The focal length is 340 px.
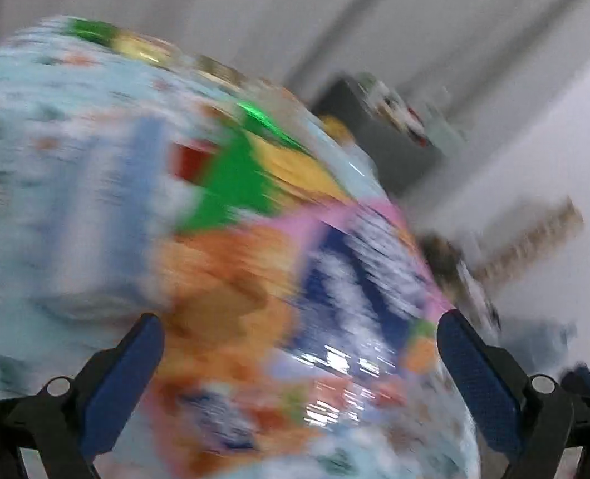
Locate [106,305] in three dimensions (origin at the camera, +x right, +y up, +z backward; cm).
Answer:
(-9.4, -3.4, -14.9)

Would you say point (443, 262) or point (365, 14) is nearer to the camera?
point (365, 14)

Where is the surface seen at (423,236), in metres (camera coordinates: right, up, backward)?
(0.684, 0.011, -1.726)

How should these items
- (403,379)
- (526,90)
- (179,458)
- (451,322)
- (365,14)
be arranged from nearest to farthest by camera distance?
(451,322), (179,458), (403,379), (365,14), (526,90)

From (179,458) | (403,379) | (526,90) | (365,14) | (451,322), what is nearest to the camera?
(451,322)

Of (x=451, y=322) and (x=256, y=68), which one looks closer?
(x=451, y=322)

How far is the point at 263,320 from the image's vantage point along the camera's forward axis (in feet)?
0.601

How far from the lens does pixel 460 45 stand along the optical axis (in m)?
1.256

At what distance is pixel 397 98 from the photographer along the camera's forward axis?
4.534ft

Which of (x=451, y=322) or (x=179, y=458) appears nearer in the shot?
(x=451, y=322)

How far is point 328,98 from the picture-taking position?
131.1cm

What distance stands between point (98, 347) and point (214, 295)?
3.05 inches

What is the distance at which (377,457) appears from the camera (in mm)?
229

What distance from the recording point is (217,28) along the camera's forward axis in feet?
3.069

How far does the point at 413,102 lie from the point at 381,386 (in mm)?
1541

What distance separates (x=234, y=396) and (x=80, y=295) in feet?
0.309

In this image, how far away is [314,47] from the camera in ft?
3.634

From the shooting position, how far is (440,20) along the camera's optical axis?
1122 mm

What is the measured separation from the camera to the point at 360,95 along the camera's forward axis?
4.143 feet

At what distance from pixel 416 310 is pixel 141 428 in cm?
19.0

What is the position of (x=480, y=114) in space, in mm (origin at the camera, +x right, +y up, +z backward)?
(927, 618, -1444)

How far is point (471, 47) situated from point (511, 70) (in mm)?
266

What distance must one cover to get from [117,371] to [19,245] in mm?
155
